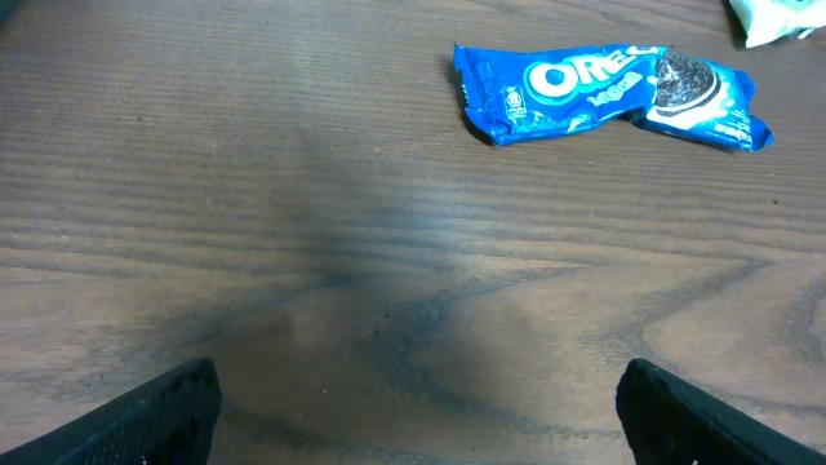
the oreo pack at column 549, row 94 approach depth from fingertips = 6 inches
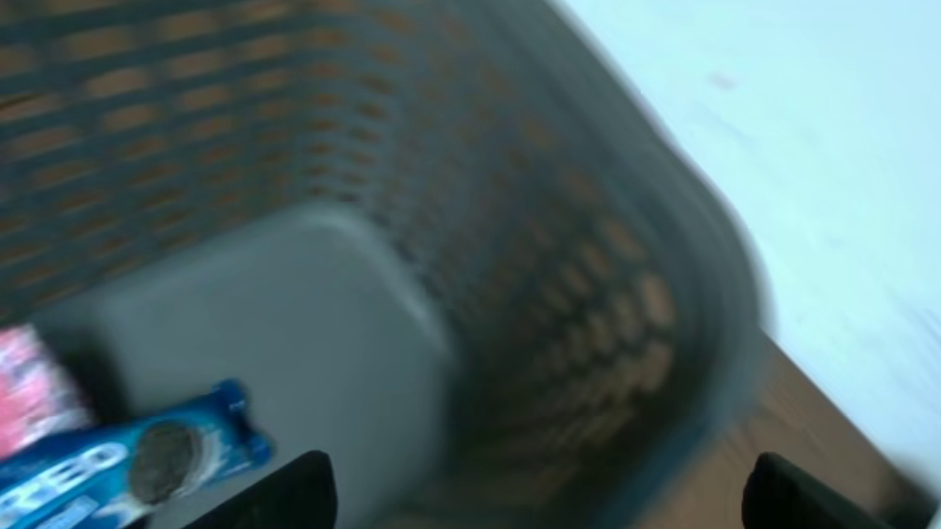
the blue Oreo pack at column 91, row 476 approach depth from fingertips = 5 inches
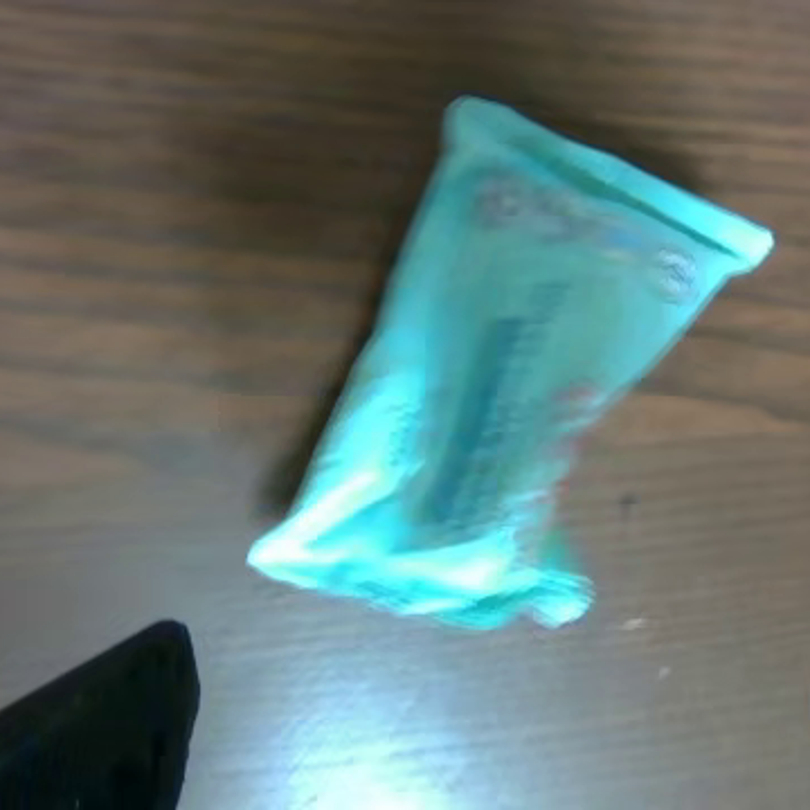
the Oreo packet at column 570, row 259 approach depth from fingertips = 4 inches
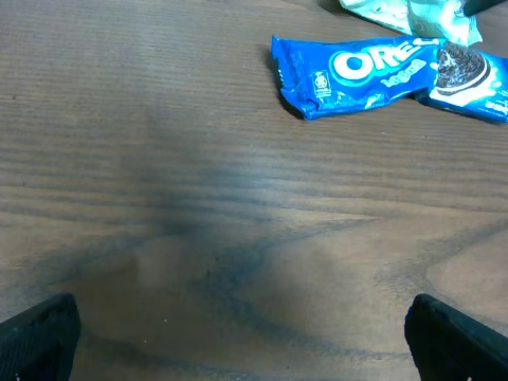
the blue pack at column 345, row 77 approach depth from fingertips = 6 inches
